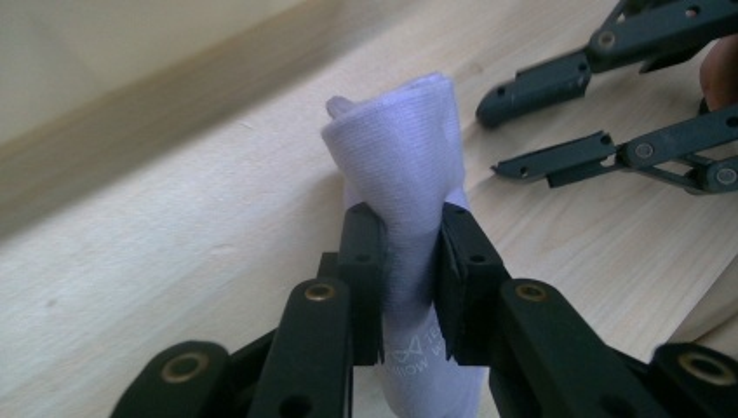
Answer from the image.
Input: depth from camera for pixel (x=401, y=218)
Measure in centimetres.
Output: Approximately 9.0 cm.
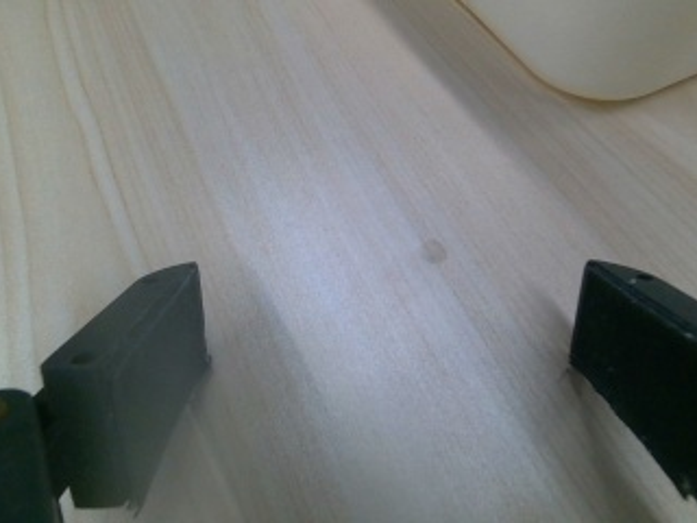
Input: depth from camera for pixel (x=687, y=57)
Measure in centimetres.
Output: Approximately 12.7 cm.
